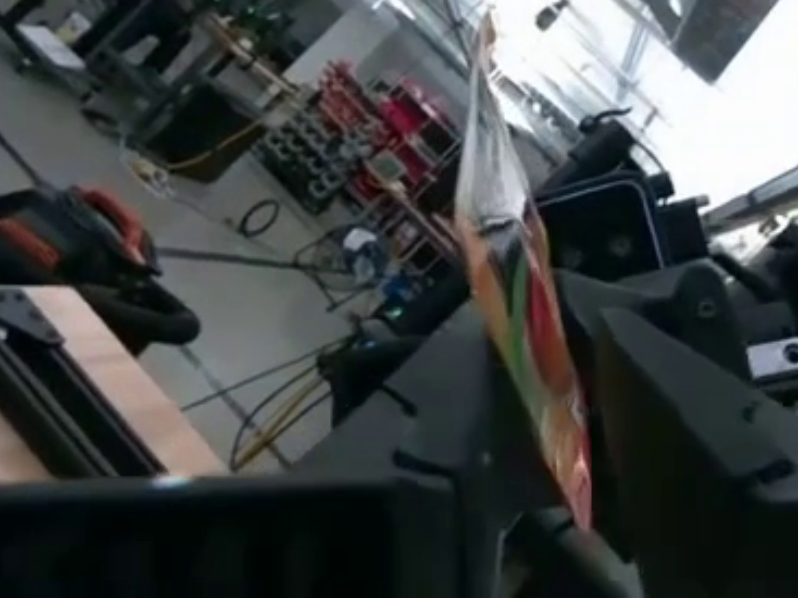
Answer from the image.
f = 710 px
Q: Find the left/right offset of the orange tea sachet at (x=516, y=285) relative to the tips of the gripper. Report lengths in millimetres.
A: left by 7 millimetres
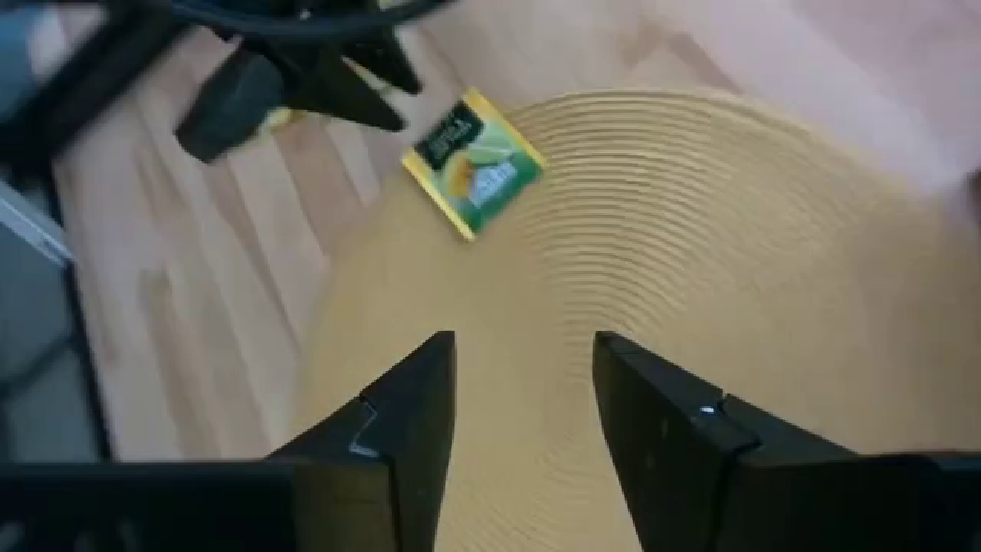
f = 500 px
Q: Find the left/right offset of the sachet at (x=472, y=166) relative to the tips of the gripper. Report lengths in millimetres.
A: left by 19 millimetres
